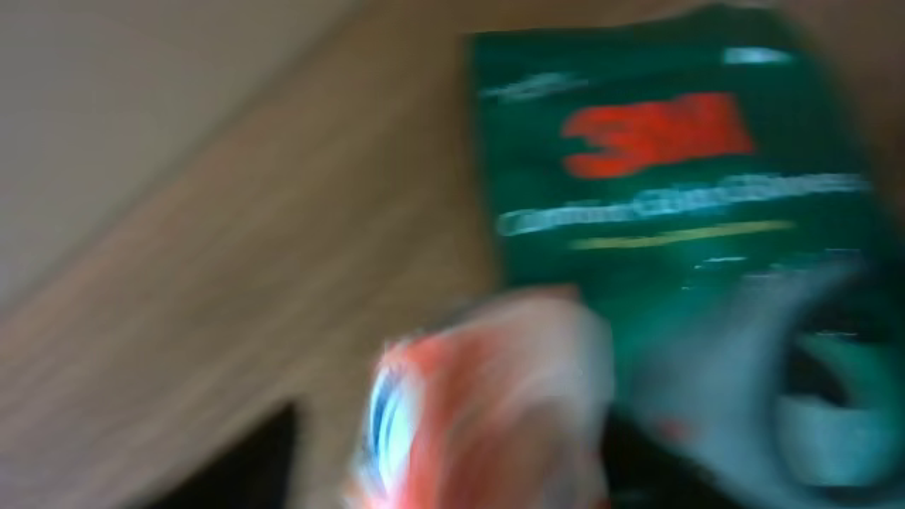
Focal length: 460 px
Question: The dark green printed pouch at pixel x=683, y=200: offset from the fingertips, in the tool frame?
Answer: right 84 mm, up 21 mm, forward 86 mm

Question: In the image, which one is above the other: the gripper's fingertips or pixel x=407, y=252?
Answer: pixel x=407, y=252

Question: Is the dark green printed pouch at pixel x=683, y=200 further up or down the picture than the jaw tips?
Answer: up

